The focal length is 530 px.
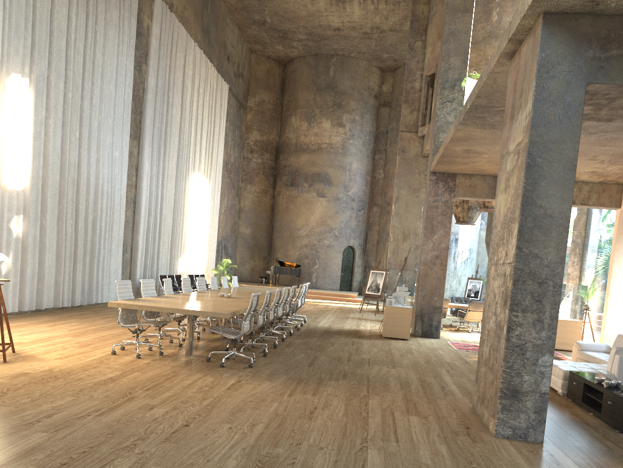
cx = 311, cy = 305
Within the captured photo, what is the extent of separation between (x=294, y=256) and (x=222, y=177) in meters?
5.40

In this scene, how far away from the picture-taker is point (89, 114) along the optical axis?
40.1ft

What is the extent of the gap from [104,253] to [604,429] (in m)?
11.7

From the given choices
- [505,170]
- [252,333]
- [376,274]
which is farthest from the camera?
[376,274]

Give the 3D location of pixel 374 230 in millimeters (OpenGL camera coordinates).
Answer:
(3272, 3931, -27783)

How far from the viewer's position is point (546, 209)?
4.84m

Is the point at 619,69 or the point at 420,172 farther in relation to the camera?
the point at 420,172

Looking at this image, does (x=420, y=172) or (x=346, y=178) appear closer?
(x=420, y=172)

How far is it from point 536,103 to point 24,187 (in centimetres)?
914

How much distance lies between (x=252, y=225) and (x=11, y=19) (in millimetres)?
17907

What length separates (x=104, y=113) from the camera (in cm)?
1286

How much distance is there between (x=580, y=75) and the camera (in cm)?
473

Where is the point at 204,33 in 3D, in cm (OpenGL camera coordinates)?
(-390, 994, -1954)

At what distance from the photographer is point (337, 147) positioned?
84.9 ft

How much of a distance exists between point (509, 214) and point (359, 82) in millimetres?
22928

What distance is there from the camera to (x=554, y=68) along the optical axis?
4.75m

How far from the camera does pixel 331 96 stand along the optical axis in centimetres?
2566

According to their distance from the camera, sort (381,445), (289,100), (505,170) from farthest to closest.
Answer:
(289,100) > (505,170) > (381,445)

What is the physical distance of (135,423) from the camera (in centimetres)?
453

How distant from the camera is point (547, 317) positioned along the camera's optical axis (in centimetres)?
490

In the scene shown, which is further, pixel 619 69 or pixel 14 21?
pixel 14 21

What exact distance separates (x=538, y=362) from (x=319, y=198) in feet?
72.0

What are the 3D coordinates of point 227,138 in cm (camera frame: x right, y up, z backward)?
(-370, 741, -2364)
